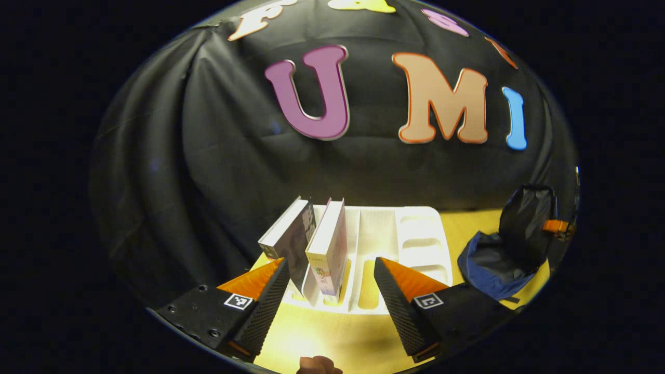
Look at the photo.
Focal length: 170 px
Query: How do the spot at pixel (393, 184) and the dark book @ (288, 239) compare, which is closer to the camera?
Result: The dark book @ (288, 239).
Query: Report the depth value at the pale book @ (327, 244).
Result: I'd estimate 227 millimeters.
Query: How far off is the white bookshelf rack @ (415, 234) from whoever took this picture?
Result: 311 millimeters from the camera.
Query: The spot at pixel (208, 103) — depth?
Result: 424 millimeters or so.
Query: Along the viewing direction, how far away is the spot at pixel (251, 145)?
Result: 521 millimeters, roughly.
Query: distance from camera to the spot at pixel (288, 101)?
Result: 425 millimeters or so.
